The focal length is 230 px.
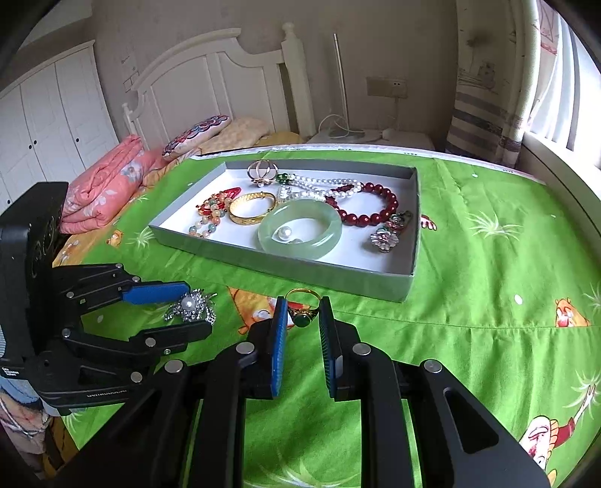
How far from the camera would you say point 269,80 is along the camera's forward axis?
2.861ft

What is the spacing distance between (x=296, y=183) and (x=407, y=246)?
17.3 cm

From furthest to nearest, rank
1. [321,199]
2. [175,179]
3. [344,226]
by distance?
1. [175,179]
2. [321,199]
3. [344,226]

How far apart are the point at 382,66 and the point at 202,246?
99.4cm

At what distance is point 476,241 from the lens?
0.599 ft

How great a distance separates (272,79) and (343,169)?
36.24 inches

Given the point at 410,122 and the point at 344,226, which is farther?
the point at 410,122

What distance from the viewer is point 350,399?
66 millimetres

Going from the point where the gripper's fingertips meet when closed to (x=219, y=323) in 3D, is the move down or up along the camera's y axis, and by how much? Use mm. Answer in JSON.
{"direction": "down", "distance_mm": 23}

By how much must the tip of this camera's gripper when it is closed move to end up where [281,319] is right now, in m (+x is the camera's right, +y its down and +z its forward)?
(-0.011, -0.004, -0.028)

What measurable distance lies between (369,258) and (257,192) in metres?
0.173

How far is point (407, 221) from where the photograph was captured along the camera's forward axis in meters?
0.210

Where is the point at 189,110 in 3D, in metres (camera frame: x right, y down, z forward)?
(-0.690, -0.837, 1.106)

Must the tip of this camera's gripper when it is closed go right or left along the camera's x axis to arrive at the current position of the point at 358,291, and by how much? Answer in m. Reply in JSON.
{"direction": "right", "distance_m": 0.040}

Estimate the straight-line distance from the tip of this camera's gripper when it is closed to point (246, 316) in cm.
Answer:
6.2

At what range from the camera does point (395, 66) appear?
26.69 inches

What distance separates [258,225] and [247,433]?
7.92 inches

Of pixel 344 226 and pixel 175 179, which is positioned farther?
pixel 175 179

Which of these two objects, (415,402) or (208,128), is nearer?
(415,402)

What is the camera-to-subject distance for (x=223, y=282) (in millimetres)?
199

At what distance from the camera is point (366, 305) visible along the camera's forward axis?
161 mm

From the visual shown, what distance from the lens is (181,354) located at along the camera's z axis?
15.0cm

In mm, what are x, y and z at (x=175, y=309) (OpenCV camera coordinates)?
(-107, 51, 169)

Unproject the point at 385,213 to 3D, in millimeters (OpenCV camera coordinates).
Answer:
(82, -35, 217)

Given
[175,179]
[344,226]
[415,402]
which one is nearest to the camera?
[415,402]

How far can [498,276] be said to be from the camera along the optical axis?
149 mm

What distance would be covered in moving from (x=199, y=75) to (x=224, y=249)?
1298mm
